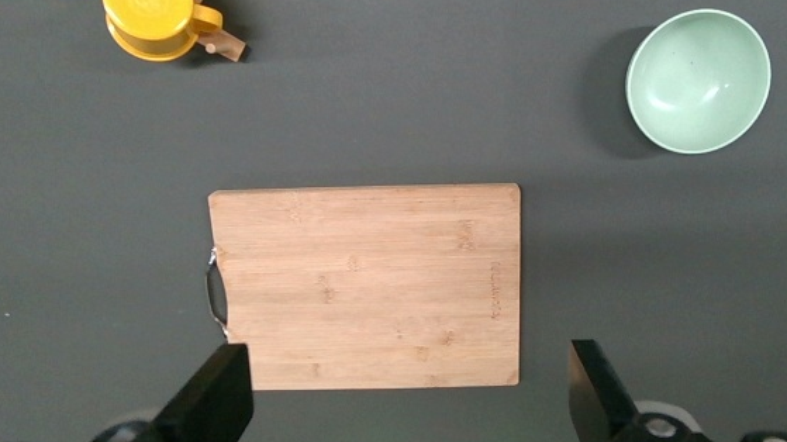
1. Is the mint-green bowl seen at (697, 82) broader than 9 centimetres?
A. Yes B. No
A.
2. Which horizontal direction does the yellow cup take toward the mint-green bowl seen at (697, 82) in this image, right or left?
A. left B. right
B.
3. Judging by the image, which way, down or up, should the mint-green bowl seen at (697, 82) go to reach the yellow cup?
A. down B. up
B.
